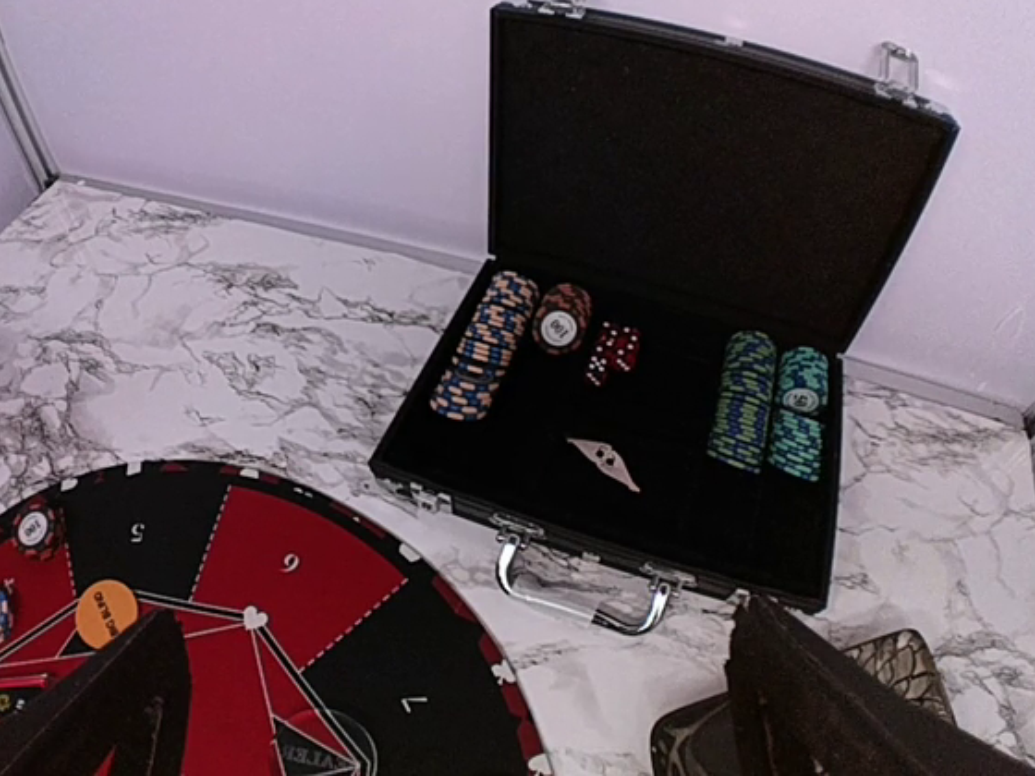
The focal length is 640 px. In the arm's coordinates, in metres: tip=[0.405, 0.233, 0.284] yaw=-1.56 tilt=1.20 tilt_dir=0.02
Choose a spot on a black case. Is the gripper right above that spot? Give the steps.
Black case: pixel (721, 185)
Where the gripper would land: (471, 763)
Gap right in the image ~ 0.176 m
Gap up in the image ~ 0.307 m
Image right, in the arm's axes = (cos(yaw), sin(yaw)) = (cos(-1.56), sin(-1.56)) = (0.011, -1.000)
Image up, in the arm's axes = (-sin(yaw), cos(yaw)) = (1.000, 0.011)
Move = gap right * image right + gap up * image up = 0.176 * (0.011, -1.000) + 0.307 * (1.000, 0.011) = (0.309, -0.173) m
New position = tip + move = (0.405, 0.233) + (0.309, -0.173) = (0.714, 0.060) m
Distance to move = sqrt(0.309**2 + (-0.173)**2) = 0.354 m
Lined up (within 0.02 m)? 0.354 >= 0.02, so no
